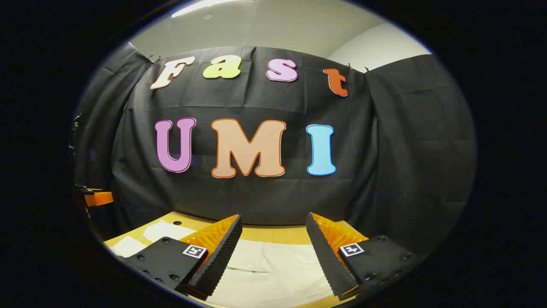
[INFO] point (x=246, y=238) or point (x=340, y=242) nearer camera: point (x=340, y=242)
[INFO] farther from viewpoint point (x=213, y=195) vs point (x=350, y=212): point (x=350, y=212)
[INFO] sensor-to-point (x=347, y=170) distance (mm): 669
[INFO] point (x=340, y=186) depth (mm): 654
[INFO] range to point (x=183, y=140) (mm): 543
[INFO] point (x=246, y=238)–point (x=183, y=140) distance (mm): 591
